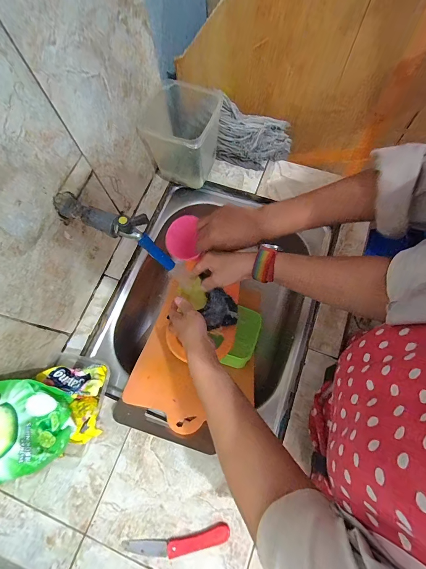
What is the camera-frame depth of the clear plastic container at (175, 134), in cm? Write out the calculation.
Opposite edges: (181, 81), (181, 185)
Actual size across the line of sight ~ 21.4 cm
Size in the image = 185 - 81 = 104 px
Focal length ~ 280 px
Distance = focal length * actual size / size in the image = 280 * 21.4 / 104 = 57.6 cm
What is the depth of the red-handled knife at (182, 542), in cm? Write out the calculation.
Opposite edges: (124, 549), (229, 528)
Actual size across the line of sight ~ 16.3 cm
Size in the image = sqrt((229 - 124)**2 + (549 - 528)**2) = 107 px
Distance = focal length * actual size / size in the image = 280 * 16.3 / 107 = 42.7 cm
